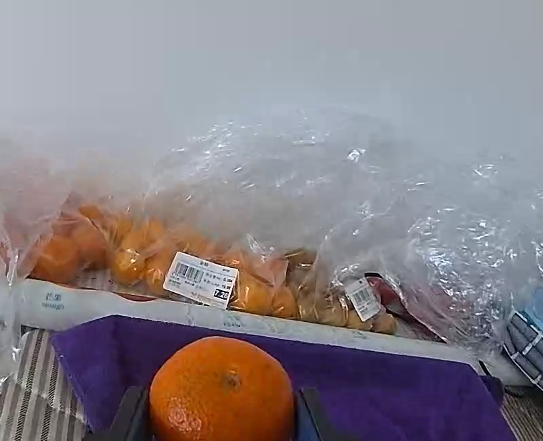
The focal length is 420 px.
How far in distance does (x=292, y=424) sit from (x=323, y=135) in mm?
344

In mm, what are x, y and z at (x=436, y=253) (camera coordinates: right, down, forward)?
(175, 29, 417)

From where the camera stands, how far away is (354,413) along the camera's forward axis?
0.936 ft

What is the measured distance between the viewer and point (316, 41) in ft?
1.255

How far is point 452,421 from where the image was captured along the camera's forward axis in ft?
0.993

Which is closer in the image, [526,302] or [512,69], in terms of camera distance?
[526,302]

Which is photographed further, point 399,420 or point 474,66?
point 474,66

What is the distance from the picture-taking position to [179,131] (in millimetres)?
376

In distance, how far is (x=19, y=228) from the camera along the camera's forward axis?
26.2 centimetres

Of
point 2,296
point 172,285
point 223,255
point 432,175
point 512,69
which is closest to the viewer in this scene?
point 2,296

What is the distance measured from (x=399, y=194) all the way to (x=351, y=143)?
0.238 ft

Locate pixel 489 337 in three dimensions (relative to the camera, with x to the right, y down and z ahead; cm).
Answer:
(22.4, 10.8, 36.8)

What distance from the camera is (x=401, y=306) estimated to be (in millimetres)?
431

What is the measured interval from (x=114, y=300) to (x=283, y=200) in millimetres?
197

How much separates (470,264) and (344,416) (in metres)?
0.215

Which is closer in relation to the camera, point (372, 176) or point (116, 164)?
point (116, 164)

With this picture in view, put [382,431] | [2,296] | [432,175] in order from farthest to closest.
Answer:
[432,175], [382,431], [2,296]

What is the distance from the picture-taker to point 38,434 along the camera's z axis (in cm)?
19.0

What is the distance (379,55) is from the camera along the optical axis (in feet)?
1.325

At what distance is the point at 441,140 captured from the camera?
43.0 centimetres

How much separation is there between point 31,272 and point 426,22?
1.491 ft

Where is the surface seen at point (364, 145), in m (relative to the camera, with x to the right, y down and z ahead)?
(0.098, -0.081, 0.426)

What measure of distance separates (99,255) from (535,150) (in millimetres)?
528
